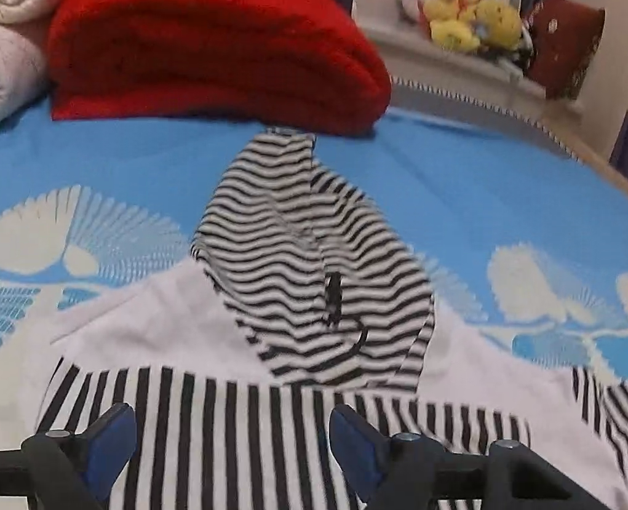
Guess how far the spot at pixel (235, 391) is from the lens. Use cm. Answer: around 30.7 centimetres
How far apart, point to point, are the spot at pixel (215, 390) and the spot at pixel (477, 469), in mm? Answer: around 247 millimetres
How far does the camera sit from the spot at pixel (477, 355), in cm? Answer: around 39.7 centimetres
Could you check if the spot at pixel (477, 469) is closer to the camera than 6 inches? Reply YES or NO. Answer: YES
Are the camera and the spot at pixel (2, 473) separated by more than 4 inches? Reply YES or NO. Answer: NO
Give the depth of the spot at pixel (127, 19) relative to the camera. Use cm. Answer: around 54.5 centimetres
